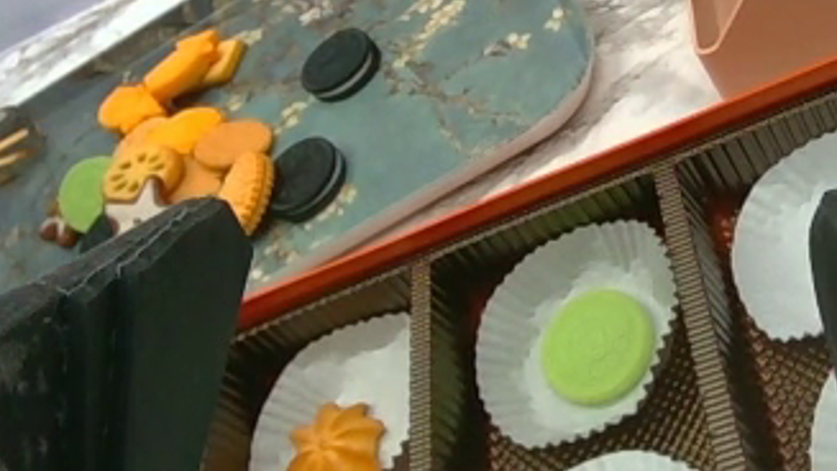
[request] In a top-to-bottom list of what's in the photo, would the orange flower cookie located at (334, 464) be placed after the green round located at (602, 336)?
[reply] Yes.
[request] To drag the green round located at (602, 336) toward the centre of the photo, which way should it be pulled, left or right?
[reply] Left.
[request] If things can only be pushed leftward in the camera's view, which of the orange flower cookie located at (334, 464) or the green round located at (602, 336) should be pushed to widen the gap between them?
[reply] The orange flower cookie.
